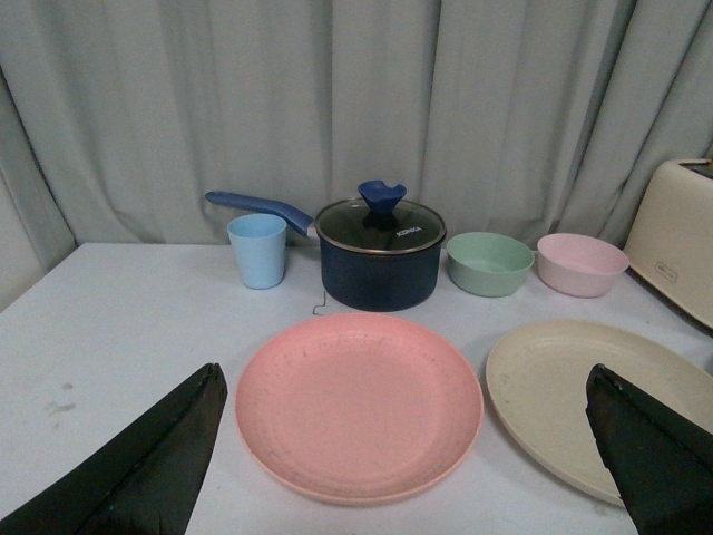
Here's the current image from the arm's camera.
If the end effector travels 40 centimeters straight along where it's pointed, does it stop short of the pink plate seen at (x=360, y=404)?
No

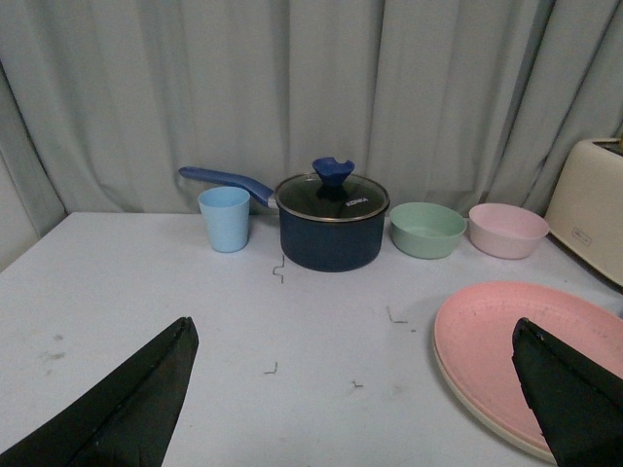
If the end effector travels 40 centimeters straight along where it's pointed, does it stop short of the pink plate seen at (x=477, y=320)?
No

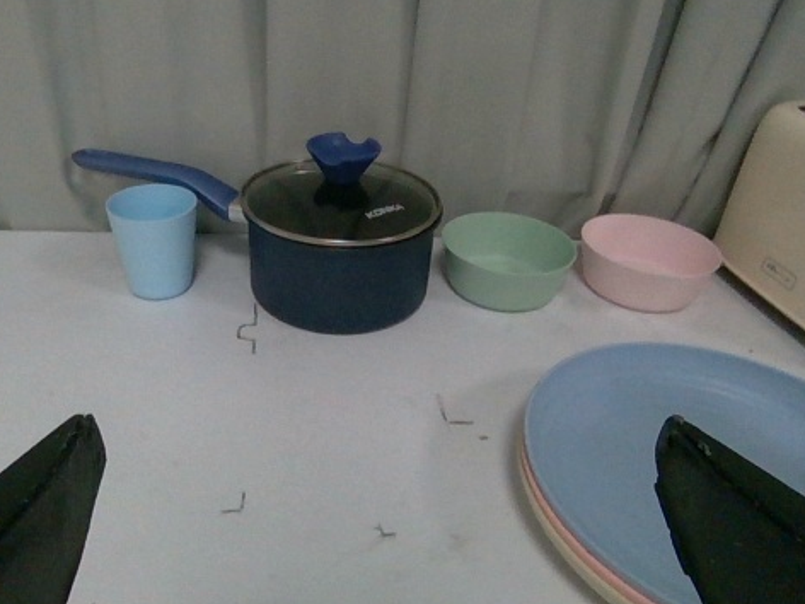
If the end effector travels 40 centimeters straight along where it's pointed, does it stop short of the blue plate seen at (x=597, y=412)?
No

